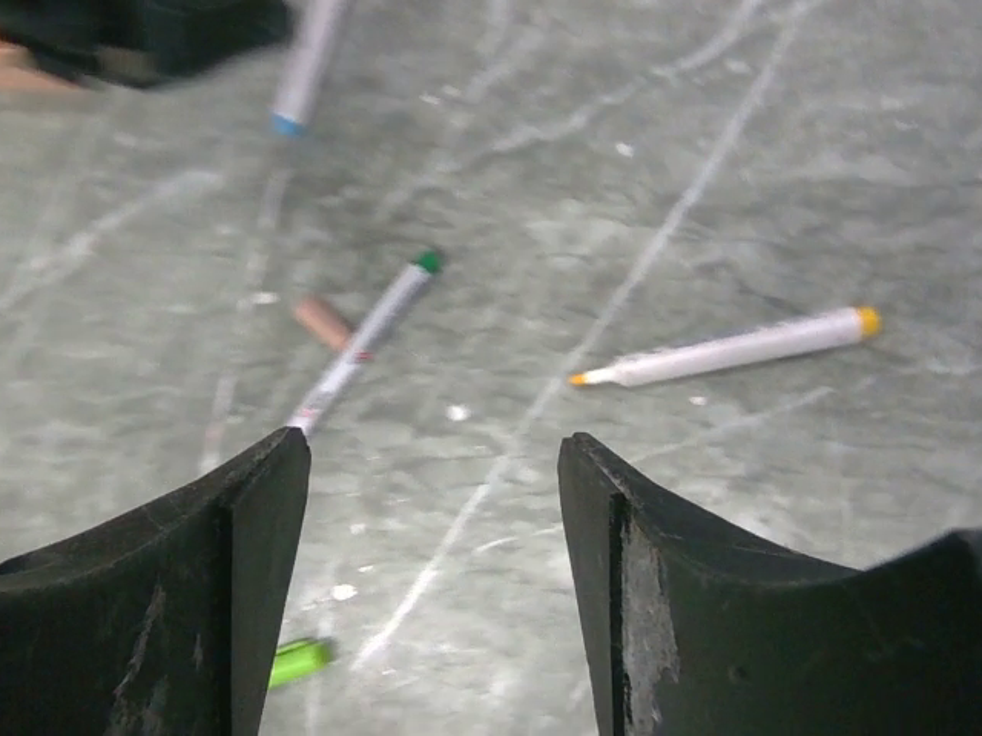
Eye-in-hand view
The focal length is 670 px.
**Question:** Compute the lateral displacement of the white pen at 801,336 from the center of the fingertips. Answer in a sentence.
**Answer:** The lateral offset of the white pen at 801,336 from the gripper fingertips is 134 mm right.

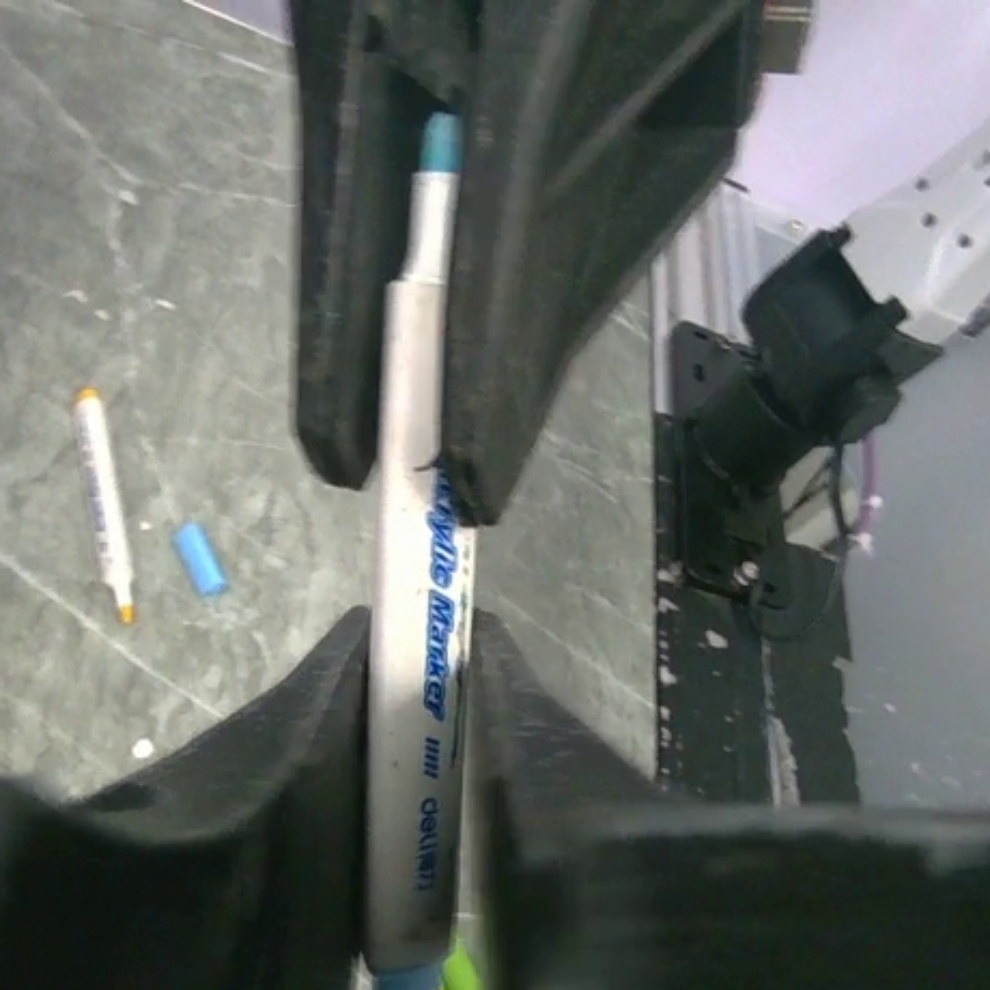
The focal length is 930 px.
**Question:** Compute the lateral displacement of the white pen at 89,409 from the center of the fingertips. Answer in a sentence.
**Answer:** The lateral offset of the white pen at 89,409 from the gripper fingertips is 162 mm left.

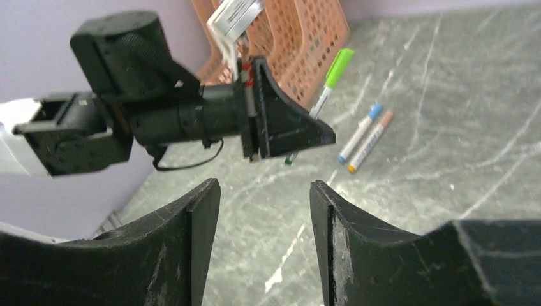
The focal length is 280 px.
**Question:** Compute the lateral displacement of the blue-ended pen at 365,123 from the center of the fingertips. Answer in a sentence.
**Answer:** The lateral offset of the blue-ended pen at 365,123 from the gripper fingertips is 157 mm right.

